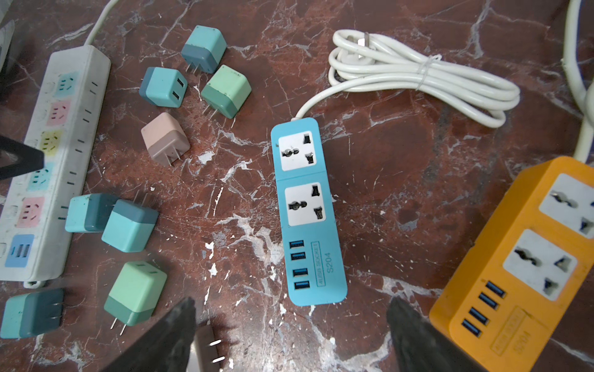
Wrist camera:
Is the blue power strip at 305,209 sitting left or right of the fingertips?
right
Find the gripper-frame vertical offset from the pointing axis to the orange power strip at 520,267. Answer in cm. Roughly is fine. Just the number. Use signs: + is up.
-3
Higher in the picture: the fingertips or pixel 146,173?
Pixel 146,173.
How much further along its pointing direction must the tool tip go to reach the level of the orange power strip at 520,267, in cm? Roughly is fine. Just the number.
5
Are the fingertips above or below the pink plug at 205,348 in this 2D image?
Above.
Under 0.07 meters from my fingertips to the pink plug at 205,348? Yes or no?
No.
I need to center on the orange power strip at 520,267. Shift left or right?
right
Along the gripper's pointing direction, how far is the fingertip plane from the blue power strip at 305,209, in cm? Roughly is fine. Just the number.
10
